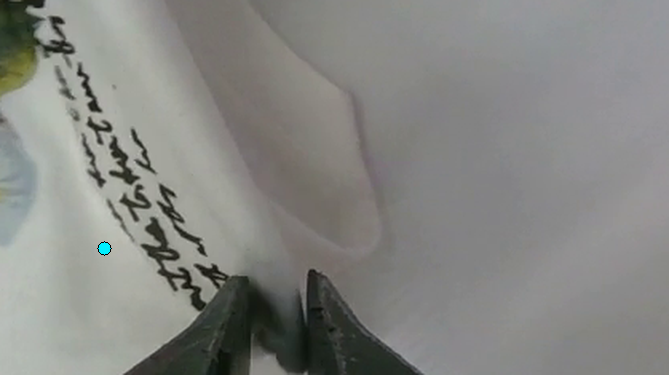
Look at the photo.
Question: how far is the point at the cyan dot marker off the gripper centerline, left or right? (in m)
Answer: left 0.046

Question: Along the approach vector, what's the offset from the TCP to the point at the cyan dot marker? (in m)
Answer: 0.016

